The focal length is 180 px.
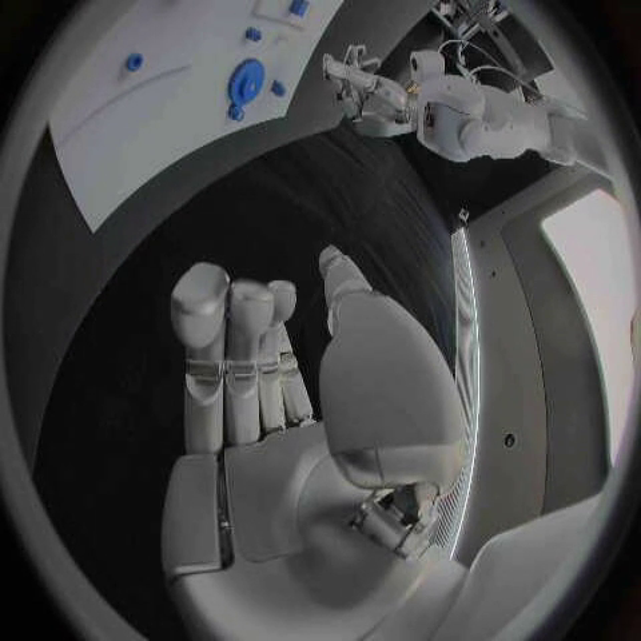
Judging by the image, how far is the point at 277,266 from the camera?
648 mm

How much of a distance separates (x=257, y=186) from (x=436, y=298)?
55.30 inches

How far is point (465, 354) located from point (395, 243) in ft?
3.069

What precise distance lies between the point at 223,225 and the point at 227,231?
1.09 inches

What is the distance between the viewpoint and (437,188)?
6.760 ft

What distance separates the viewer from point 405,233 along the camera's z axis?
4.122 feet

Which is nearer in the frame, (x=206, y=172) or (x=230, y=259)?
(x=206, y=172)

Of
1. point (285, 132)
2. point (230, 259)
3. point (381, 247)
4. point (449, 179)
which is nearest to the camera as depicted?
point (285, 132)

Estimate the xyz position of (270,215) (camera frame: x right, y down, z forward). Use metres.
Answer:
(-0.186, -0.348, 0.683)

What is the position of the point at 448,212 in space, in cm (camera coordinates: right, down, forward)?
(206.5, -134.4, 215.8)

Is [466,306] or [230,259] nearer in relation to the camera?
[230,259]

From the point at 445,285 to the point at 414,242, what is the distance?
524 millimetres

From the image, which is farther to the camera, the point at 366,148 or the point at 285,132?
the point at 366,148

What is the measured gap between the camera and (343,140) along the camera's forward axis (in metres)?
1.196

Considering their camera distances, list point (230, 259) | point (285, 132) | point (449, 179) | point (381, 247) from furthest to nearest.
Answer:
point (449, 179) > point (381, 247) > point (230, 259) > point (285, 132)

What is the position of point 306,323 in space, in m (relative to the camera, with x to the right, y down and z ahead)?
(-0.032, 0.009, 0.651)

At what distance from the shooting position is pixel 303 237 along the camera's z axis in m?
0.743

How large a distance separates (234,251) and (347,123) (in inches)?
65.72

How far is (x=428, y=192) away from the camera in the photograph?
208.8cm

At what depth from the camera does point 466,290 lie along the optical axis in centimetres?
148.2

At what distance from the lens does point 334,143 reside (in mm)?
1103

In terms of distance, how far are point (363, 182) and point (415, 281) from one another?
68.6 centimetres

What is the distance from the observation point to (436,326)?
3.793 ft
